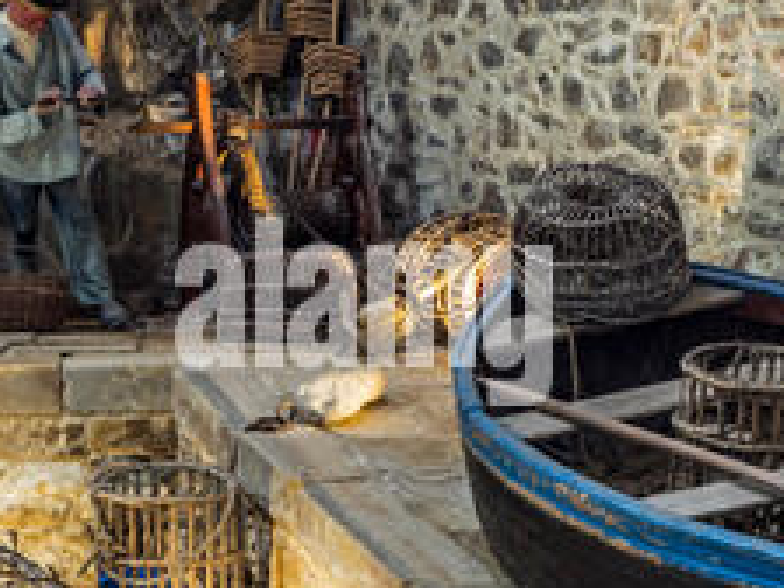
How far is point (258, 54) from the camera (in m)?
9.711
